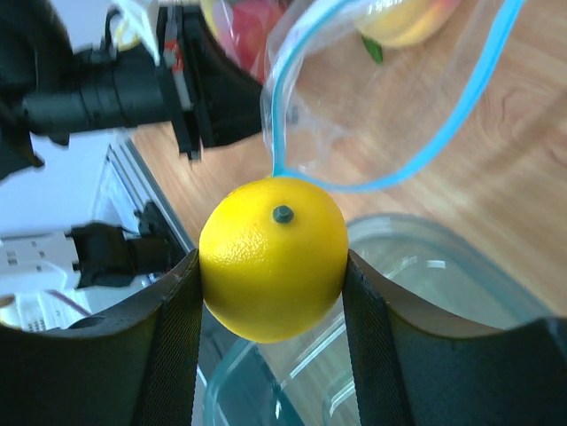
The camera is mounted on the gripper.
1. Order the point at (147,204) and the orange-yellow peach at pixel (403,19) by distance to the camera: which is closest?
orange-yellow peach at pixel (403,19)
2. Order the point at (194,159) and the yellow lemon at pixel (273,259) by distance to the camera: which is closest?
yellow lemon at pixel (273,259)
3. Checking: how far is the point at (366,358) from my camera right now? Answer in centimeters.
10.2
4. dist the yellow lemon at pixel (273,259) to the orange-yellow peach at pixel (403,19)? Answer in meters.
0.220
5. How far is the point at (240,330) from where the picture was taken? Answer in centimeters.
12.7
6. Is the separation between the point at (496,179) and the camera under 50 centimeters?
Yes.
